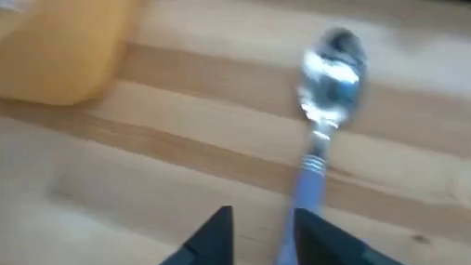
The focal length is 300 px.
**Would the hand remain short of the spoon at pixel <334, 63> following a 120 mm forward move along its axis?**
no

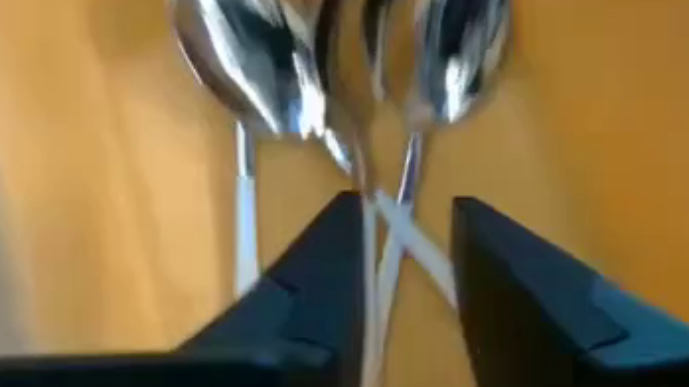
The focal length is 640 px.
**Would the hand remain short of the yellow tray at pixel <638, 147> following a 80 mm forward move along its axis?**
no

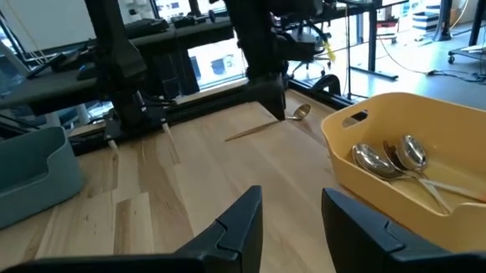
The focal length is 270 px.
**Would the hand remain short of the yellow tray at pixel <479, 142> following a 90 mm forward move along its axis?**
yes

